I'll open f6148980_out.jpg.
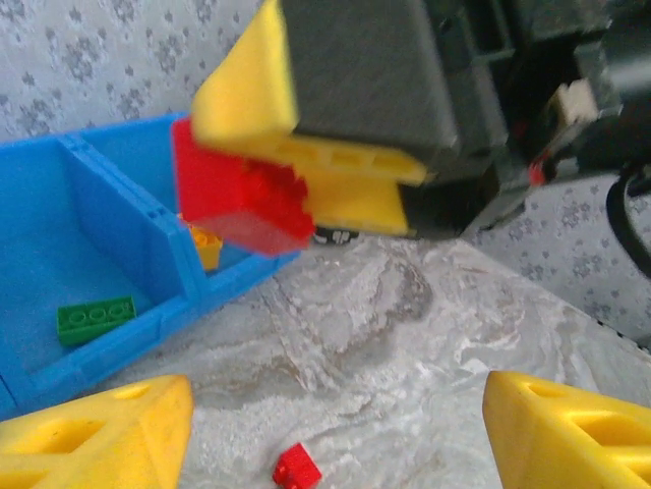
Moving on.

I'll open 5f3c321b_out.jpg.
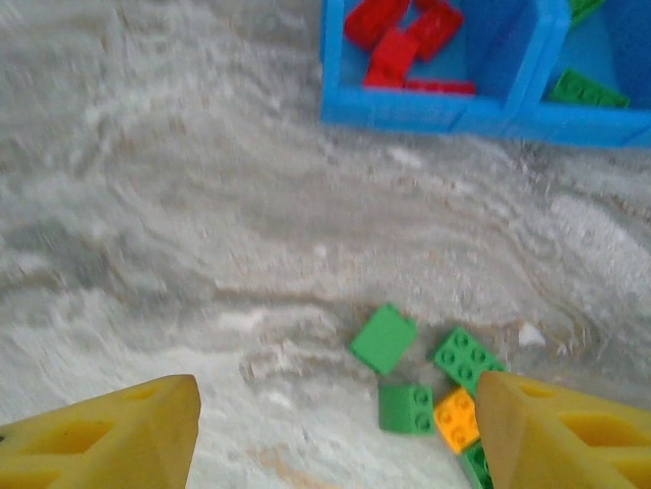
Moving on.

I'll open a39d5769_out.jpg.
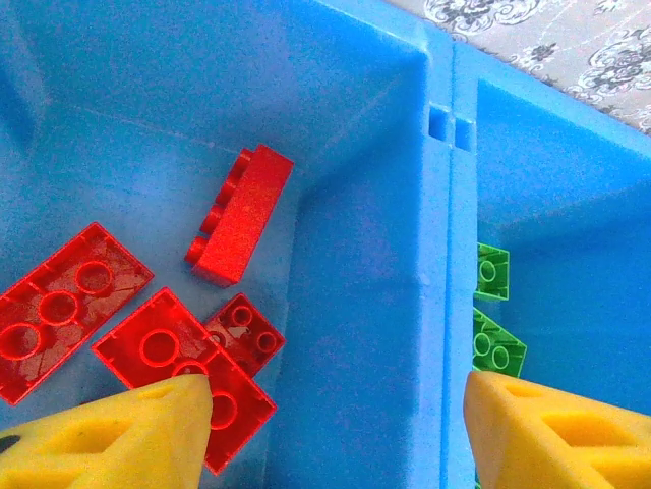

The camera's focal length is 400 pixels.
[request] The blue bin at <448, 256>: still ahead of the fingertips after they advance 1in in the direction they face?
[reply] yes
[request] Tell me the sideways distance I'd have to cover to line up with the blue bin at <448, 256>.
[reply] right: 1.3in
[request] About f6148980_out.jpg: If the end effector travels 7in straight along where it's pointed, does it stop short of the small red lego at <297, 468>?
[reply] no
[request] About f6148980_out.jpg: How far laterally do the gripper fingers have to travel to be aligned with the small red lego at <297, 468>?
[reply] left: 1.1in
